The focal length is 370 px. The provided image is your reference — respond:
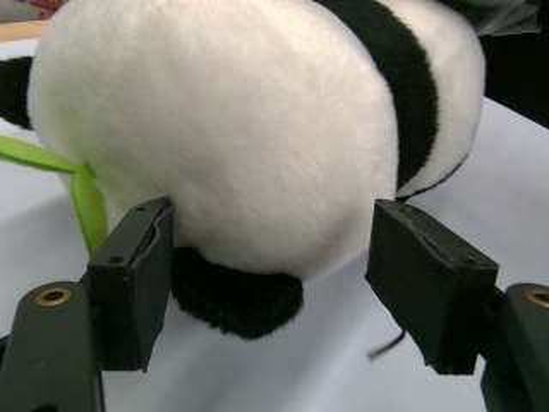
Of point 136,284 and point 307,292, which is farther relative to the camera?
point 307,292

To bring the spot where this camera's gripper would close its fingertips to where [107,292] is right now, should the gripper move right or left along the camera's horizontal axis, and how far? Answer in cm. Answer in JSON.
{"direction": "left", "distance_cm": 2.9}

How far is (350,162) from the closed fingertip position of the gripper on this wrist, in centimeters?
3.6

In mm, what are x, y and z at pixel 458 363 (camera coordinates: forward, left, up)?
(77, -36, -31)

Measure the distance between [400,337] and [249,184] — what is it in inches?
4.84

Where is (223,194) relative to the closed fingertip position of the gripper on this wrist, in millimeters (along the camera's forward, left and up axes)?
(7, 16, 11)

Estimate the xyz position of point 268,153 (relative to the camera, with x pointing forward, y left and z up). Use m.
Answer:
(0.118, 0.002, 0.016)

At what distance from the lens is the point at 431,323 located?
7.7 centimetres

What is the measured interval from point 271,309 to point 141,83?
8.5 cm

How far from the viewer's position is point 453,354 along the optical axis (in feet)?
0.249

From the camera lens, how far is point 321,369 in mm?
164

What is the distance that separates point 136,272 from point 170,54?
0.239 ft

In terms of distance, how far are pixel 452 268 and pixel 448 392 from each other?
137mm

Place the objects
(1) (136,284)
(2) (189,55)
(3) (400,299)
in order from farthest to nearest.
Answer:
1. (2) (189,55)
2. (3) (400,299)
3. (1) (136,284)

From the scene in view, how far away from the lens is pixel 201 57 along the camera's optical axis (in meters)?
0.110

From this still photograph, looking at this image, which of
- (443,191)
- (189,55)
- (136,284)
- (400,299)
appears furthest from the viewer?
(443,191)

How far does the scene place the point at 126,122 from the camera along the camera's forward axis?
0.117m

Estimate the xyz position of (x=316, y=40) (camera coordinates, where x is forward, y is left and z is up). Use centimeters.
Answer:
(12.1, -1.3, 5.3)

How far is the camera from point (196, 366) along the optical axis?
0.479ft

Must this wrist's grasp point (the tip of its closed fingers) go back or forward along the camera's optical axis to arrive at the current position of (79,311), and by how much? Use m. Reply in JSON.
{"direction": "back", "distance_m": 0.056}

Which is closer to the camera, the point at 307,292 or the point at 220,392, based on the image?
the point at 220,392

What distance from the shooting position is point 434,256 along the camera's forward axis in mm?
77

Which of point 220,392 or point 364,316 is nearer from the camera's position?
point 220,392

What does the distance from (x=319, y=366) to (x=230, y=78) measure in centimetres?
12.5

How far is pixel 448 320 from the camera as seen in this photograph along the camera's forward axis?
73mm

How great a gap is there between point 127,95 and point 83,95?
0.017 m

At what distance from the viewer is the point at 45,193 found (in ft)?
0.583
